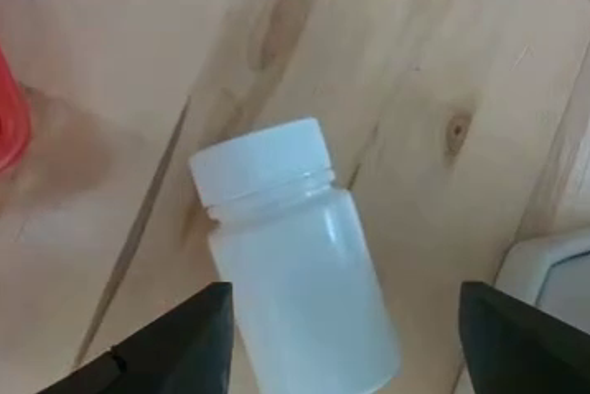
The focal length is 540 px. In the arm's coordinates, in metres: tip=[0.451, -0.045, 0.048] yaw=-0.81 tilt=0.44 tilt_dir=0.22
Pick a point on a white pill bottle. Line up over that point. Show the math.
White pill bottle: pixel (297, 314)
Where the gripper would land: (330, 297)
Offset right in the image: about -0.008 m
Offset up in the image: about -0.003 m
Image right, in the arm's axes = (cos(yaw), sin(yaw)) = (cos(-0.81), sin(-0.81)) = (0.689, -0.724)
Image up, in the arm's axes = (-sin(yaw), cos(yaw)) = (0.724, 0.689)
Move = offset right * image right + offset up * image up = -0.008 * (0.689, -0.724) + (-0.003) * (0.724, 0.689) = (-0.008, 0.004) m
Goal = tip + move = (0.451, -0.045) + (-0.008, 0.004) = (0.443, -0.041) m
Length of the move = sqrt((-0.008)^2 + 0.004^2) = 0.009 m
Lined up already (within 0.02 m)? 0.009 < 0.02, so yes
